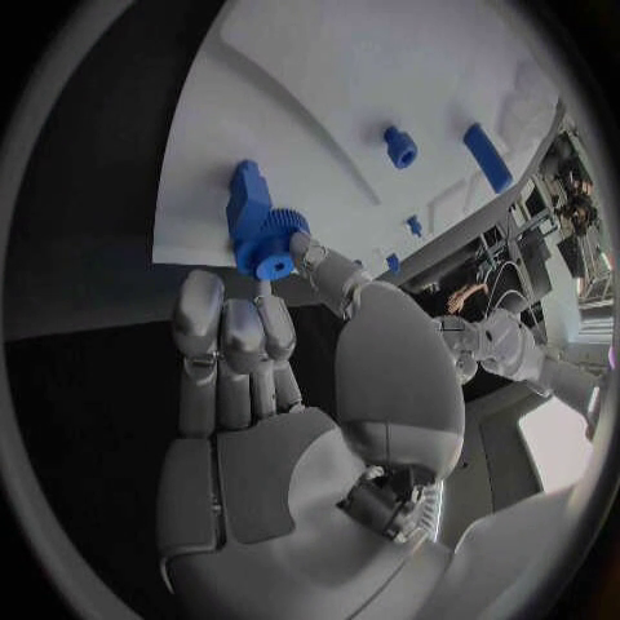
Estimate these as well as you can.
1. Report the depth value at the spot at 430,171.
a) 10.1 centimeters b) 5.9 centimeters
a
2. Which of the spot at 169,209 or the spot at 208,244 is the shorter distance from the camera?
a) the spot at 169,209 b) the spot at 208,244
a
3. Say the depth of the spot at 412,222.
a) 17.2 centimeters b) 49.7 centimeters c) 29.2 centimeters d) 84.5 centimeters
a
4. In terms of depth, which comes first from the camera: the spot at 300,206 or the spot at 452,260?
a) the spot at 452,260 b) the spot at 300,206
b
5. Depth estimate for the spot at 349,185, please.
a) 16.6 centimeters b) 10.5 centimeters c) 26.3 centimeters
b
